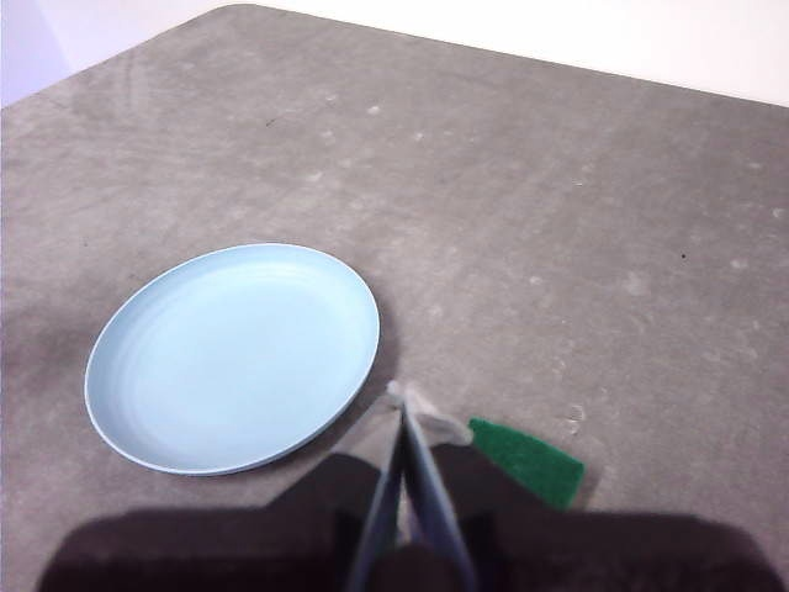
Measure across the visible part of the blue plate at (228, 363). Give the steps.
Actual size: about 19.5 cm
Opposite edges: (88, 407), (376, 311)
Apparent size = sqrt((376 - 88)^2 + (407 - 311)^2) = 304 px
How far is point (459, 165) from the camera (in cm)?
55.8
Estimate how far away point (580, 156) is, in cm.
55.4
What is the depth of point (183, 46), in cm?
81.3
